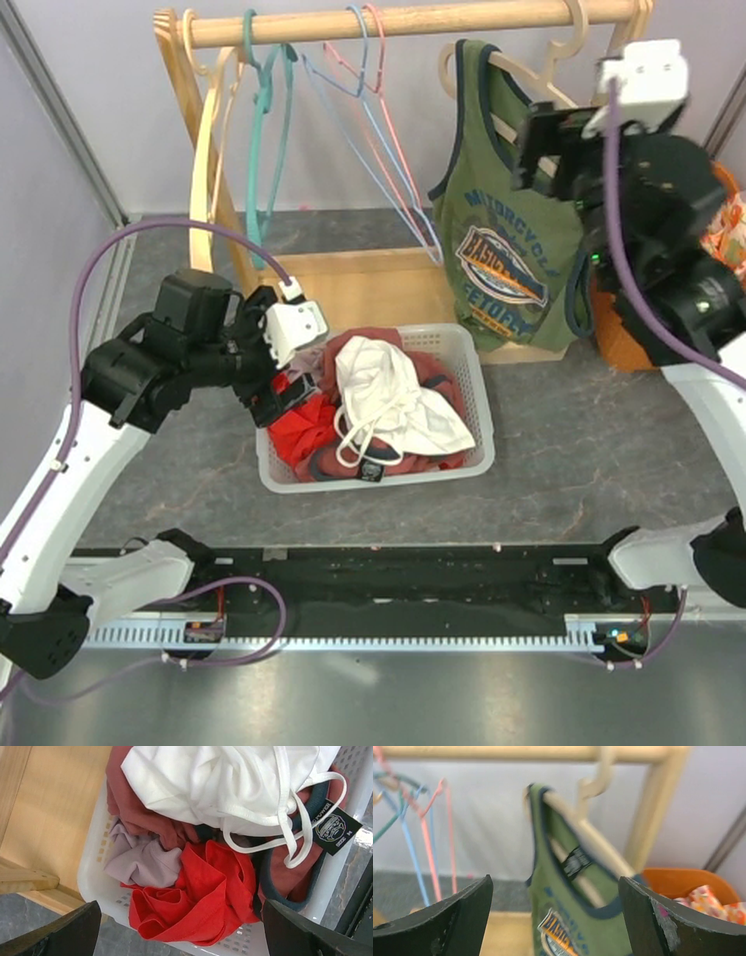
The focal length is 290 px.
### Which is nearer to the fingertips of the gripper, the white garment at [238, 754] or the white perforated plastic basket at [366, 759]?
white garment

